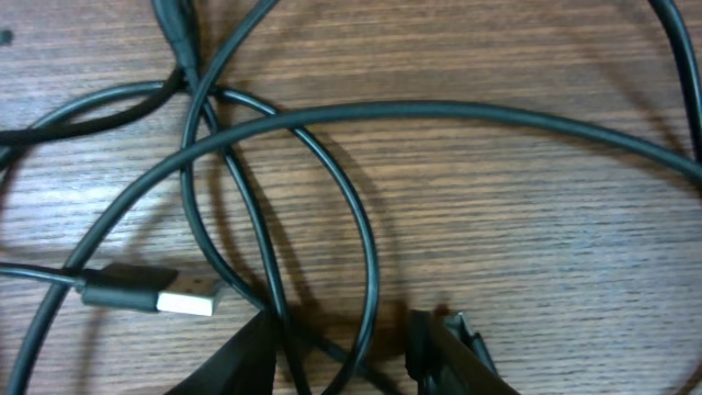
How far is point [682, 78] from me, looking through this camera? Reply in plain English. Maybe 95 millimetres.
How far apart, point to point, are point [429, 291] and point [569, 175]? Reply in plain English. Somewhere around 52 millimetres.
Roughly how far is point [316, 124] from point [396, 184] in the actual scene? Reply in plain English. Somewhere around 28 millimetres.
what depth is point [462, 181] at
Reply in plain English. Its depth is about 100 millimetres.
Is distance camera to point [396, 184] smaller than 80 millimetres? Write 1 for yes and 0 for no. 0
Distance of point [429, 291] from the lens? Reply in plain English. I'd say 100 millimetres.
